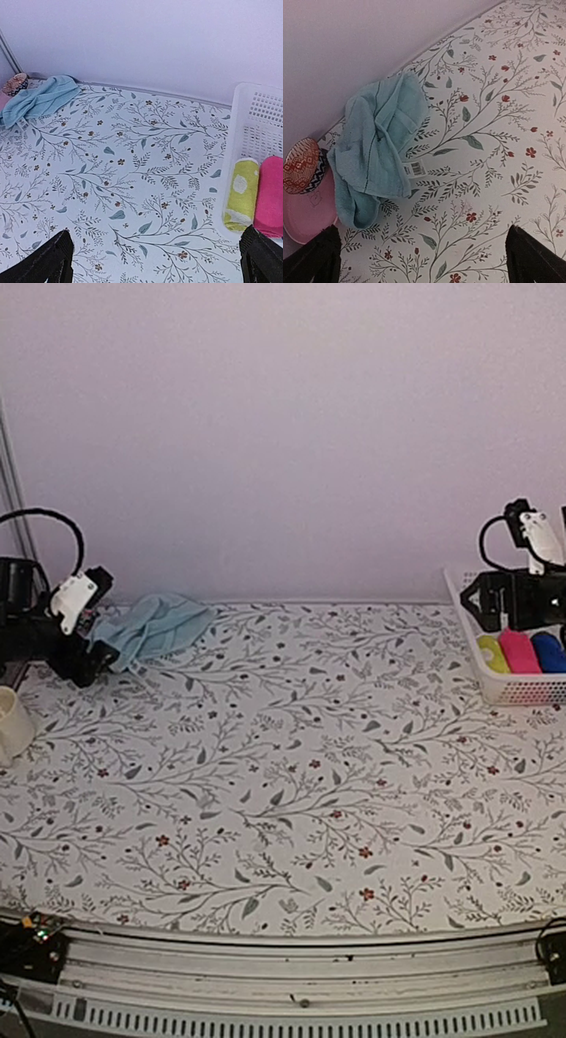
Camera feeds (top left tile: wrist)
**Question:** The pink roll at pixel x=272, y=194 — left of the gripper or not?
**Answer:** Nope.

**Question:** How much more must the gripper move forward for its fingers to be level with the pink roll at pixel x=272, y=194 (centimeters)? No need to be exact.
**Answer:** Around 17 centimeters.

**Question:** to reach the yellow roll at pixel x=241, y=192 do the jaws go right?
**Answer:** Yep.

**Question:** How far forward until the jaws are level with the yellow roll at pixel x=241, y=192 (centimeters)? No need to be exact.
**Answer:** Around 19 centimeters.

